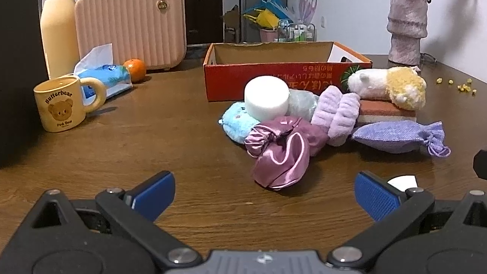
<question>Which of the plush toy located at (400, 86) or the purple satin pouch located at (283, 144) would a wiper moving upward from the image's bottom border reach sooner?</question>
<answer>the purple satin pouch</answer>
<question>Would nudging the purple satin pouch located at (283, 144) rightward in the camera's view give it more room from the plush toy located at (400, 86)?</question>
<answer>no</answer>
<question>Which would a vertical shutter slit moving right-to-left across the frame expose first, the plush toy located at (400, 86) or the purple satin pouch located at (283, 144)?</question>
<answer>the plush toy</answer>
